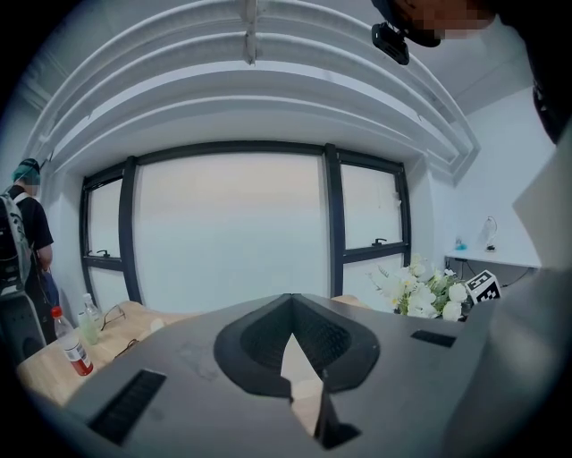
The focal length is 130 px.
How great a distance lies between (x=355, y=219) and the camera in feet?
3.385

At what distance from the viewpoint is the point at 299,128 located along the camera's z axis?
758 mm

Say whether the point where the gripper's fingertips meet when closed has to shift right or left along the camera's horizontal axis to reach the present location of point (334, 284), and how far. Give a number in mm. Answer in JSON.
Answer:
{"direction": "right", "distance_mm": 339}

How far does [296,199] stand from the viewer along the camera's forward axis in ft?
3.153

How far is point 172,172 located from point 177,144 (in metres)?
0.209

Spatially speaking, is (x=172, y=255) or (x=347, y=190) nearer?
(x=172, y=255)

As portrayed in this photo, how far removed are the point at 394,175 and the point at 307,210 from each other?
3.597 ft

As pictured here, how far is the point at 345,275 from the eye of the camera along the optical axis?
3.218 ft

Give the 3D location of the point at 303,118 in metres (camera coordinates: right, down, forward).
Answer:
(0.092, -0.654, 0.669)

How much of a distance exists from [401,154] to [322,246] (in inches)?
45.56

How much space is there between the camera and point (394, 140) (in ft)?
2.563

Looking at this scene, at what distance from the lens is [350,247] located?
3.340 ft

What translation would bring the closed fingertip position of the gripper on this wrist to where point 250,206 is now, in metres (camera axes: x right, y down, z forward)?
(-0.262, -0.208, 0.786)

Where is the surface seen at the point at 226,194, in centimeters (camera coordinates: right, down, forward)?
(-42.1, -23.5, 86.7)

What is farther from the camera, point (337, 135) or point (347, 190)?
point (347, 190)

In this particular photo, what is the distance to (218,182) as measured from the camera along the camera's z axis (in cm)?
85.8

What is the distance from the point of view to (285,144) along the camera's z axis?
0.910 meters

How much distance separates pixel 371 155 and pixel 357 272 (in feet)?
3.479

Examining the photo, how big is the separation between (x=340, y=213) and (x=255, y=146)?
2.597 ft

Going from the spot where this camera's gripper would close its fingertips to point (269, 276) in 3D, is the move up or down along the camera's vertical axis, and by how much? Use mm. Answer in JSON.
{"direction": "down", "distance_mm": 281}

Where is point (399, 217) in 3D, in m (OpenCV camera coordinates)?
(1.145, -0.113, 1.164)

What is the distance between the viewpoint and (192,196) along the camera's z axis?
2.690ft

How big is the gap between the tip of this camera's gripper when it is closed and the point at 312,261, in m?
0.895

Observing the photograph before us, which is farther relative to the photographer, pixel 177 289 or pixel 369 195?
pixel 369 195

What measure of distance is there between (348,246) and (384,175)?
2.705ft
